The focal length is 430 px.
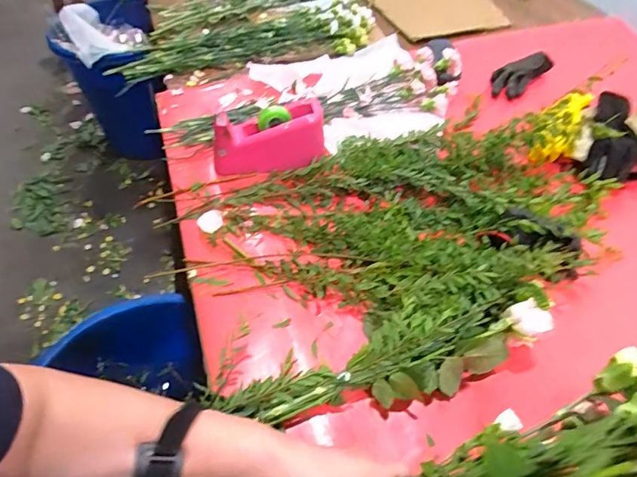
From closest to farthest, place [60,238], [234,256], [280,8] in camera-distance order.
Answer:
[234,256] → [280,8] → [60,238]

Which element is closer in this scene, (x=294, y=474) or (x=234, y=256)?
(x=294, y=474)

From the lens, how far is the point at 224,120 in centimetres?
71.9

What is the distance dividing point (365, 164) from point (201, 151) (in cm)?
31.7

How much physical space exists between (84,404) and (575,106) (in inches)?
36.80

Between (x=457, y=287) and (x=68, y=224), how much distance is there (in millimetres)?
1602

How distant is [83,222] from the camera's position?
166.5 centimetres

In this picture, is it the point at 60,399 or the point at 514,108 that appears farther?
the point at 514,108

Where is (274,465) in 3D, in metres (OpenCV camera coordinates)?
(-0.034, 0.177, 0.338)

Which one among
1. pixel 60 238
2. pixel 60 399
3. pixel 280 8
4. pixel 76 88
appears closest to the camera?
pixel 60 399

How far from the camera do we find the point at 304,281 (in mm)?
631

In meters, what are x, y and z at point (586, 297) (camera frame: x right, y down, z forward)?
(0.404, 0.089, 0.673)

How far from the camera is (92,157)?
1866mm

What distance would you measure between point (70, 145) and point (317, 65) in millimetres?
1429

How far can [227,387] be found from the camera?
1.810 ft

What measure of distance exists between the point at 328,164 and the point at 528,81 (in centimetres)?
55.0

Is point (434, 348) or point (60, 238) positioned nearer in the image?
point (434, 348)

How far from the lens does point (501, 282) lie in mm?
570

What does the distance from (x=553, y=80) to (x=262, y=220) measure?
772 mm

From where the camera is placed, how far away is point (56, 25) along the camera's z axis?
1527 mm

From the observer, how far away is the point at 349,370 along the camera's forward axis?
1.740ft

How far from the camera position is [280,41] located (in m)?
1.071

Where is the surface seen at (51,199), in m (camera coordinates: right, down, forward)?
(-1.114, -0.163, 1.776)
